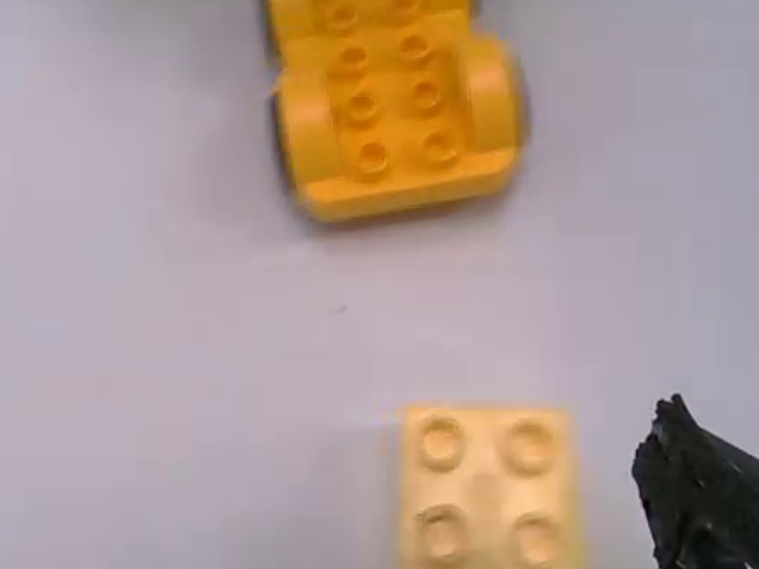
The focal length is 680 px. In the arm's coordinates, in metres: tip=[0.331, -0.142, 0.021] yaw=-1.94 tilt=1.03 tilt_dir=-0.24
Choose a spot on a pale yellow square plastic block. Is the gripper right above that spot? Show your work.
Pale yellow square plastic block: at (489, 523)
Spot straight below the gripper: (355, 518)
Error right in the picture ≈ 0.027 m
Error up in the picture ≈ -0.005 m
Picture right, in the arm's axes = (cos(yaw), sin(yaw)) = (cos(-1.94), sin(-1.94)) = (-0.361, -0.933)
Picture up, in the arm's axes = (-sin(yaw), cos(yaw)) = (0.933, -0.361)
Move = error right × picture right + error up × picture up = 0.027 × (-0.361, -0.933) + (-0.005) × (0.933, -0.361) = (-0.014, -0.023) m
Goal = tip + move = (0.331, -0.142) + (-0.014, -0.023) = (0.317, -0.165) m
Distance to move = √((-0.014)² + (-0.023)²) = 0.027 m
Lined up (within 0.02 m)? 0.027 ≥ 0.02, so no
